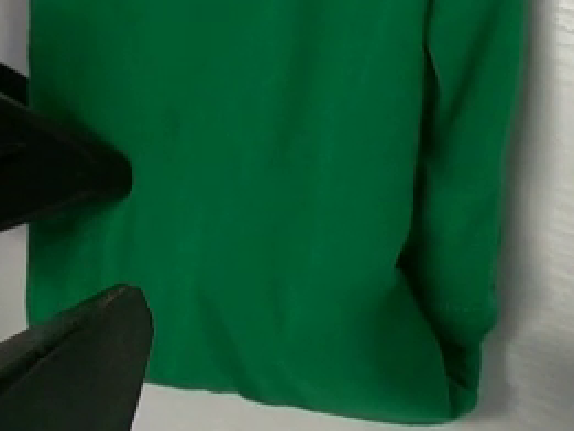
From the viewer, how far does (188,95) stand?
0.959ft

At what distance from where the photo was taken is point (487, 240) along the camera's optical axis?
0.253 meters

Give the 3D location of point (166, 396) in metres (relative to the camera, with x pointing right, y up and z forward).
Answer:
(-0.048, -0.074, 0.363)

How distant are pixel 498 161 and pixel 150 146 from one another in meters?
0.121

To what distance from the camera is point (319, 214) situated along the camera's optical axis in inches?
9.94

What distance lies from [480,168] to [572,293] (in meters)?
0.050

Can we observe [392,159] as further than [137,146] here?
No

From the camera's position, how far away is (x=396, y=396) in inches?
9.80

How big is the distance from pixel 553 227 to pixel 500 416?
0.065 m

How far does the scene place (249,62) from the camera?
0.274 meters

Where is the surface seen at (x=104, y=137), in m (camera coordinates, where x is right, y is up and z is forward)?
(-0.063, 0.028, 0.317)

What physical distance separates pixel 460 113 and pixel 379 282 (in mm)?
55

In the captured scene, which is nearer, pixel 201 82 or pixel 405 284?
pixel 405 284

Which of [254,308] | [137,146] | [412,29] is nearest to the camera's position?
[412,29]

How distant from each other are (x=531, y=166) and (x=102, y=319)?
167 millimetres

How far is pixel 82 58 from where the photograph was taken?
12.65 inches

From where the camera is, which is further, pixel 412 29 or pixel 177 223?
pixel 177 223

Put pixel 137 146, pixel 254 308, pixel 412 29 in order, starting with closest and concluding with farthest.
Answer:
pixel 412 29 → pixel 254 308 → pixel 137 146

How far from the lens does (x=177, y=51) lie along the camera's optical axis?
294mm

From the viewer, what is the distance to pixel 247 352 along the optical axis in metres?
0.272

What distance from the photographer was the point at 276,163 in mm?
267

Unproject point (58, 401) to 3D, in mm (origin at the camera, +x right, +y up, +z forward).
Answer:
(-30, -25, 119)
